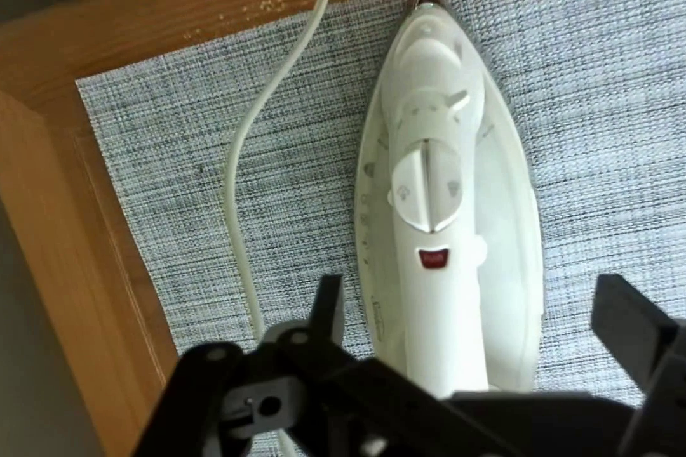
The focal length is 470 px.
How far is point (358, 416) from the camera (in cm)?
8.8
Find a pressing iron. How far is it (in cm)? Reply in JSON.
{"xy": [445, 205], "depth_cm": 19.0}
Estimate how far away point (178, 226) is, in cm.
34.3
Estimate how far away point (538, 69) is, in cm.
27.8
